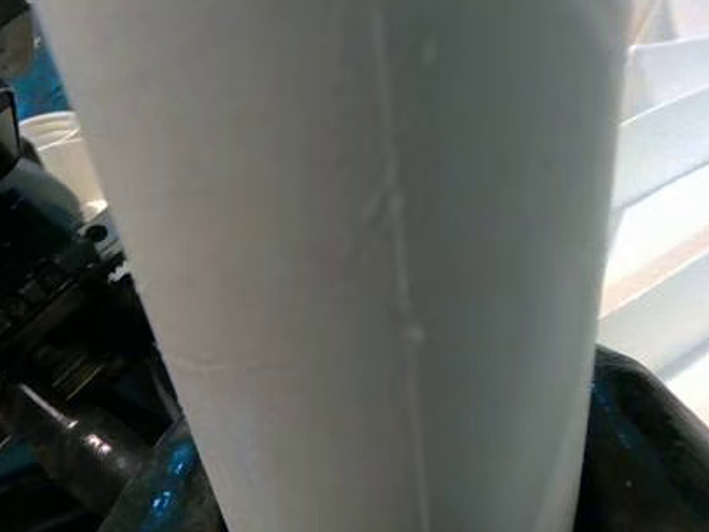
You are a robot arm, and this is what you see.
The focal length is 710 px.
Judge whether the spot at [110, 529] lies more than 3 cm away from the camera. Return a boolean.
True
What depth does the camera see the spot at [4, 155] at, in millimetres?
138 mm
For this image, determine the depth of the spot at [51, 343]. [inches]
5.8 in
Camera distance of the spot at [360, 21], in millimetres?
57 mm
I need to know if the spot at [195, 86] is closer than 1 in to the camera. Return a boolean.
False
